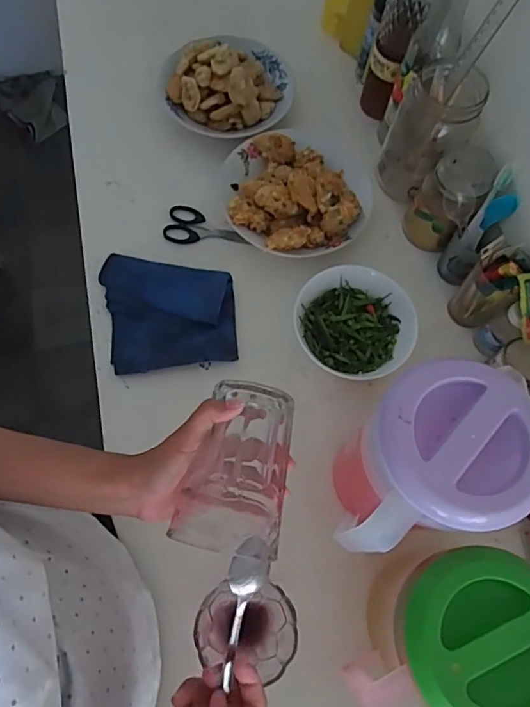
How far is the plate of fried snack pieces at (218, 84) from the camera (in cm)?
74.0
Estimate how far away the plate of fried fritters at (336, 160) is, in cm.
68.2
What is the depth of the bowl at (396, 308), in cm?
62.3
